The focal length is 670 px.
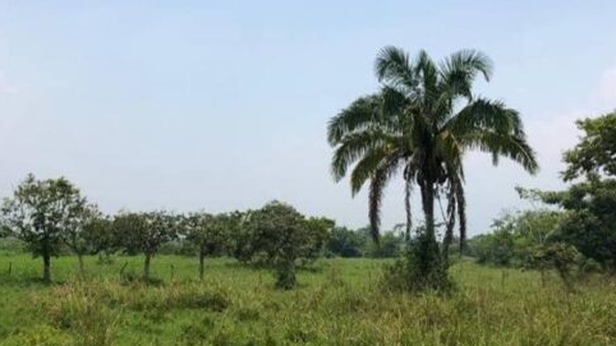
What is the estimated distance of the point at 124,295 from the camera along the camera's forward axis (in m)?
16.7

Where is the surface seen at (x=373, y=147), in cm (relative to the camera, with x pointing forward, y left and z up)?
(1915, -188, 73)

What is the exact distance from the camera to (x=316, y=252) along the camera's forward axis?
3592cm

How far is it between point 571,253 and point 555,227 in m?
8.17

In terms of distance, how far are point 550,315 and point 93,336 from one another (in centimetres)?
709

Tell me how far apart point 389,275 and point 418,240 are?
1.21m

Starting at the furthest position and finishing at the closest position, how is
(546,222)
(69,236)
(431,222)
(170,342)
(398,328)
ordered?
1. (546,222)
2. (69,236)
3. (431,222)
4. (170,342)
5. (398,328)

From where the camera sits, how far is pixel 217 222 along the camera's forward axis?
101ft

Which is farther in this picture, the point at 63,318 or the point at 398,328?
the point at 63,318

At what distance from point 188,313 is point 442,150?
779 centimetres

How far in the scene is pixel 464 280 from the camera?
2184cm

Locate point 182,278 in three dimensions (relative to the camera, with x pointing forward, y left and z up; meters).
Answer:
(23.49, 4.43, -3.73)

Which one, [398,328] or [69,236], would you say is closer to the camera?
[398,328]

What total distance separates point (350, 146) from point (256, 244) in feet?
34.4

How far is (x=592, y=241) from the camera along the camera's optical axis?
31.5 metres

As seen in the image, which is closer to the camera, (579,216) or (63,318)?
(63,318)

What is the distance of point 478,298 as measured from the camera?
12651 mm

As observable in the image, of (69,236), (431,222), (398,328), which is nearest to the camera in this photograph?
(398,328)

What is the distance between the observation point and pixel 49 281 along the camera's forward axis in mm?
24499

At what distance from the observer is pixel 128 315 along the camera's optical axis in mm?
14733

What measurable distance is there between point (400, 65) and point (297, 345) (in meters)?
10.3

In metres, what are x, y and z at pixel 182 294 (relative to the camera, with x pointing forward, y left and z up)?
(17.22, 3.25, -3.13)

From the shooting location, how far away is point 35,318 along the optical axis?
1375cm
